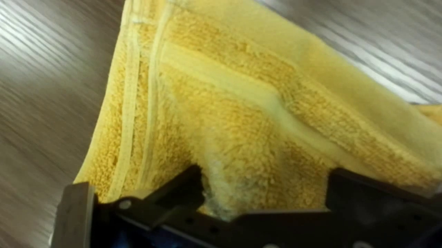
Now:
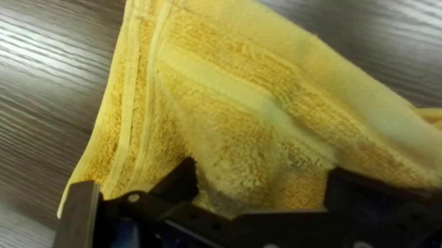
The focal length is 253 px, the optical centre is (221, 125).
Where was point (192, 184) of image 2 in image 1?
moved
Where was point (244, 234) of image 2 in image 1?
on the gripper
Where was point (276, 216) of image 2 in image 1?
on the gripper
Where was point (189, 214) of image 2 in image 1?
on the gripper
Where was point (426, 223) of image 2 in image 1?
on the gripper
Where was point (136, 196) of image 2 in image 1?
on the gripper
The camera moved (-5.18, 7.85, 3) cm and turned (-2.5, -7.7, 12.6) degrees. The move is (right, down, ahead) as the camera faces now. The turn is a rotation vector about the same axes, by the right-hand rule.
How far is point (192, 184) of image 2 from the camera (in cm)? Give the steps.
Match in image 1: it moved, so can't triangulate
Depth by eye ≈ 13.1 cm
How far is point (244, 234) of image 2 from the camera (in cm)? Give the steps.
Match in image 1: it moves with the camera, so can't triangulate
Depth by eye ≈ 7.3 cm
